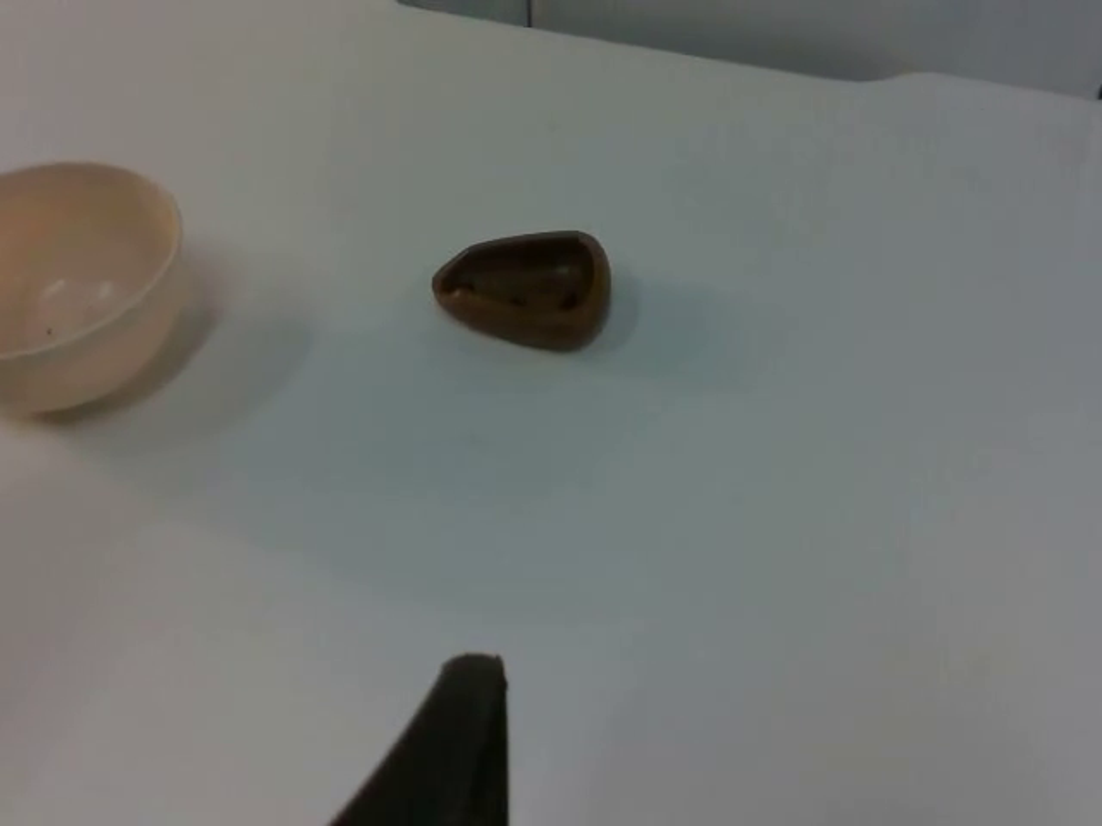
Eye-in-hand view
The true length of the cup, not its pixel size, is 9.4 centimetres.
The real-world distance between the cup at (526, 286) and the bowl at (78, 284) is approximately 24.4 centimetres.
